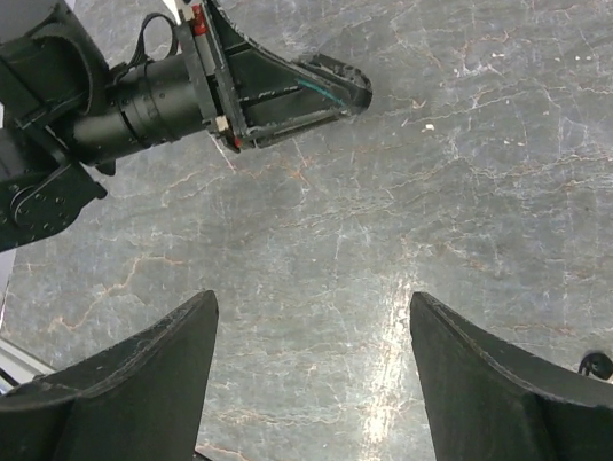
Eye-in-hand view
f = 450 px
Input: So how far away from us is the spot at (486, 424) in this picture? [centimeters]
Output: 8.2 centimeters.
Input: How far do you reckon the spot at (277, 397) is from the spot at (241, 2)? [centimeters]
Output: 43.2 centimeters.
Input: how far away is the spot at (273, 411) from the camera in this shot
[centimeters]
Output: 41.7 centimeters.
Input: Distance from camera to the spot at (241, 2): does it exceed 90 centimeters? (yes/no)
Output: No.
